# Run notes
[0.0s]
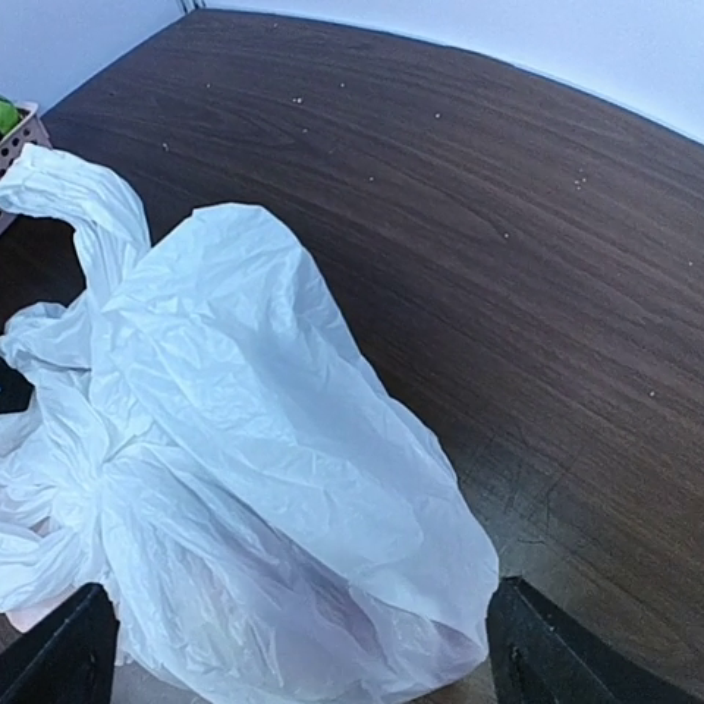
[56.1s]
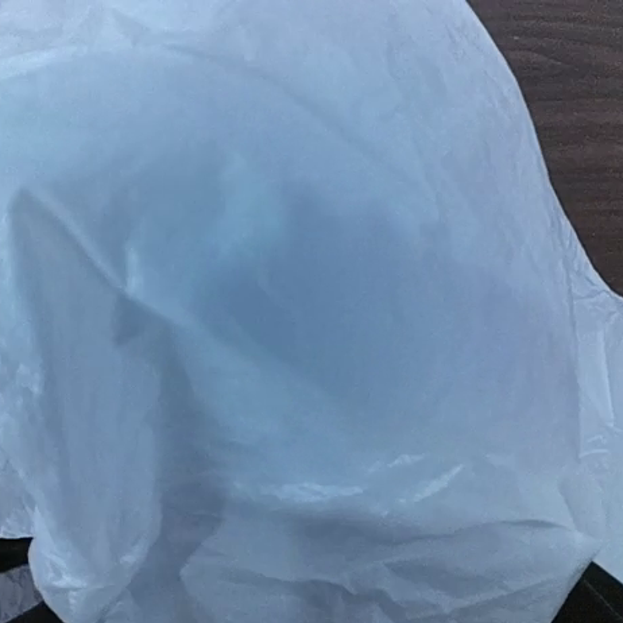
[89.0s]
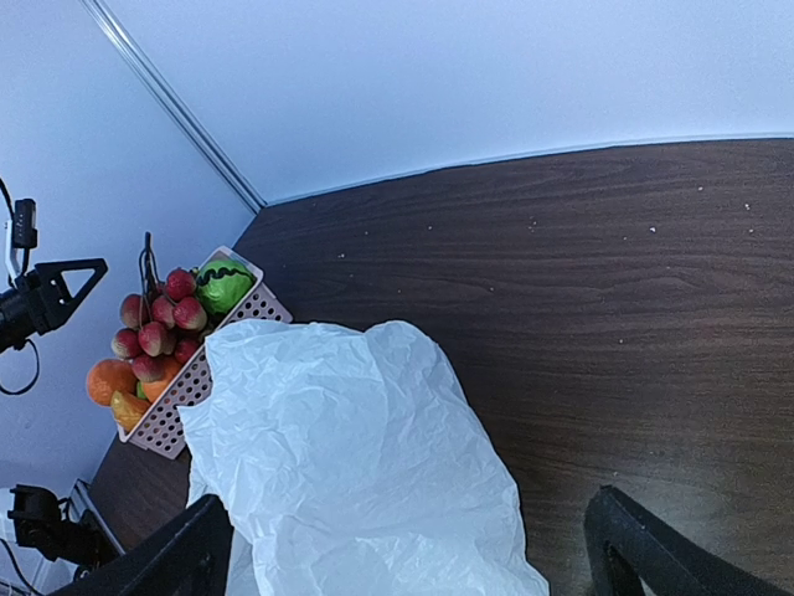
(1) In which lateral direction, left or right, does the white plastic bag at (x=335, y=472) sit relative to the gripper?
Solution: Left
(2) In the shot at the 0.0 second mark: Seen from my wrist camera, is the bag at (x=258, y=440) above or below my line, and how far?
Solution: Up: 0.5cm
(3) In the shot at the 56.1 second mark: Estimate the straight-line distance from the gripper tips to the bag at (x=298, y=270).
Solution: 10.6cm
